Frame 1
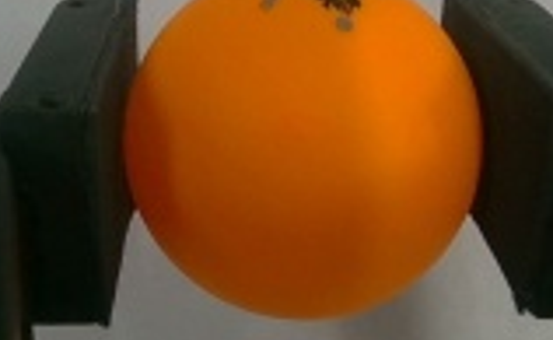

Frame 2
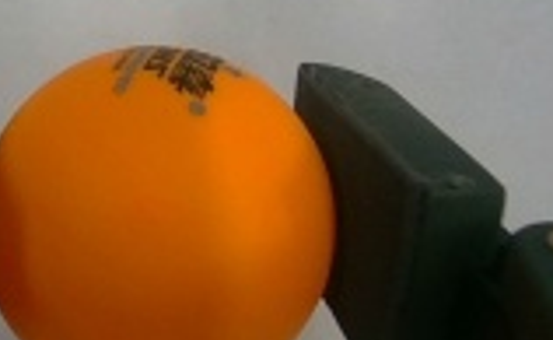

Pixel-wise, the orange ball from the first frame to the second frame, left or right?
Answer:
left
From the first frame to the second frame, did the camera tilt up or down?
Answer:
up
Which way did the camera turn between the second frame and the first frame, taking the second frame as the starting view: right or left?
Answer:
left
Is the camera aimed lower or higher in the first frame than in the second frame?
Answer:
lower
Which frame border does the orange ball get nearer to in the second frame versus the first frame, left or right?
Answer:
left
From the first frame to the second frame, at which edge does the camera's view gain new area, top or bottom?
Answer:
top
